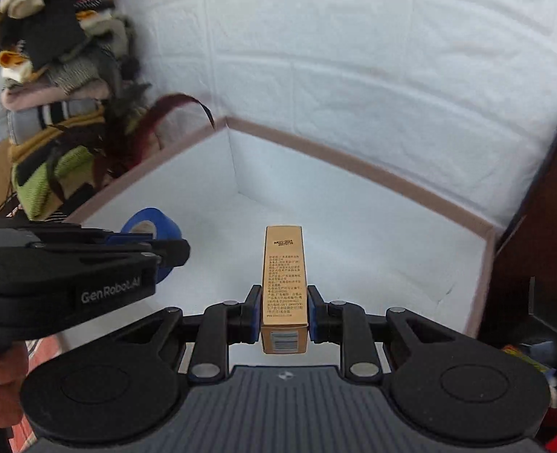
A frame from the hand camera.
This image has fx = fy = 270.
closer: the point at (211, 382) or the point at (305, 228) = the point at (211, 382)
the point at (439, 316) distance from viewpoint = 23.3 centimetres
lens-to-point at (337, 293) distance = 27.0 centimetres
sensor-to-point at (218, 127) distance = 29.8 centimetres
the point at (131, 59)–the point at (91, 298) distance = 39.5 centimetres
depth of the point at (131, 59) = 31.0 centimetres
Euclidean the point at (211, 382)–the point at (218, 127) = 29.3 centimetres
